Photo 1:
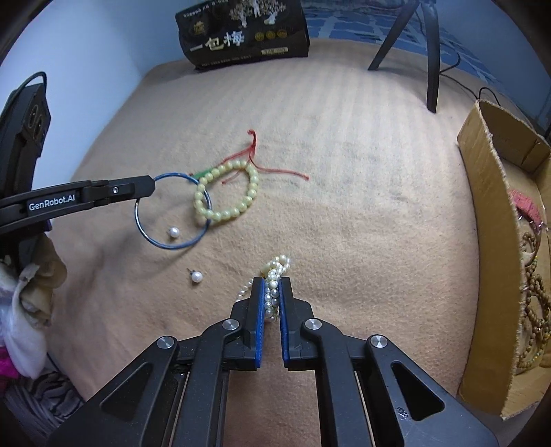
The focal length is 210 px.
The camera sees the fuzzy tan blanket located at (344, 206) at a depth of 156 mm.
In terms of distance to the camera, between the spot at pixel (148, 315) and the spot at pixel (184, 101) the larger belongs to the spot at pixel (184, 101).
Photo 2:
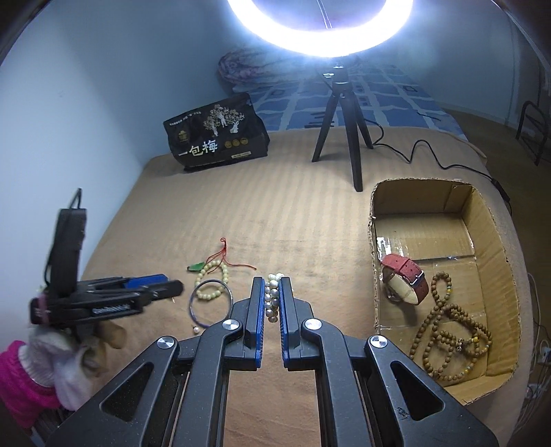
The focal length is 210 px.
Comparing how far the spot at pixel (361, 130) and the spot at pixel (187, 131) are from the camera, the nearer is the spot at pixel (361, 130).
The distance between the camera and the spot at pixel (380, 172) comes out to 339 mm.
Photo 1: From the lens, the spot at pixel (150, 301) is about 163 mm away.
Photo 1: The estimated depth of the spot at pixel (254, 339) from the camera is 71 mm.
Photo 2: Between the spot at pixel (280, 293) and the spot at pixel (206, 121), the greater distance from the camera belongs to the spot at pixel (206, 121).
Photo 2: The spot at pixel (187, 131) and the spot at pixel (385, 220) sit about 458 mm from each other.
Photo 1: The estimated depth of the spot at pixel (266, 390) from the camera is 116 mm.
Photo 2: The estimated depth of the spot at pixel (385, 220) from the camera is 270 mm.
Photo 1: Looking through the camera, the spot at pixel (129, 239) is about 198 mm away.
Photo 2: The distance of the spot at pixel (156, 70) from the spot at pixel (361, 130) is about 794 mm.
